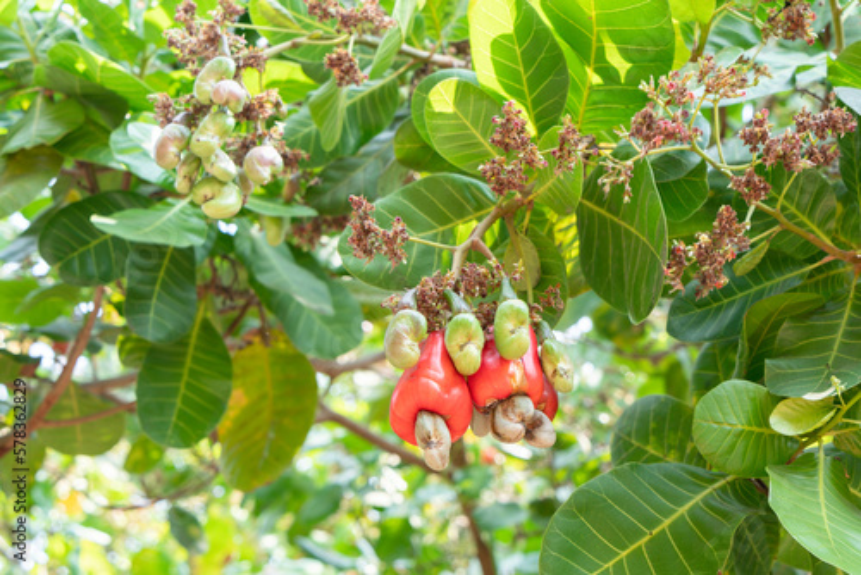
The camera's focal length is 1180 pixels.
Set the gripper width for the red cashew apple at pixel 431,403: how wide is it? Answer in a sentence.
=> It's about 52 mm across.
Set the gripper width for the green cashew nut at pixel 405,338: how wide is it? Answer in a sentence.
=> It's about 23 mm across.
Set the gripper width for the green leaf at pixel 624,243: how wide is it? Answer in a sentence.
=> It's about 65 mm across.
Set the gripper width for the green fruit at pixel 465,343: how wide is it? Answer in a sentence.
=> It's about 24 mm across.
Set the gripper width for the cluster of cashew fruit at pixel 474,377: how wide is it? Answer in a sentence.
=> It's about 115 mm across.
Please, the length of the green cashew nut at pixel 405,338? Tell me briefly.
=> 38 mm.
camera to the green fruit at pixel 465,343 distance pls
Tell me briefly.
=> 774 mm or so.
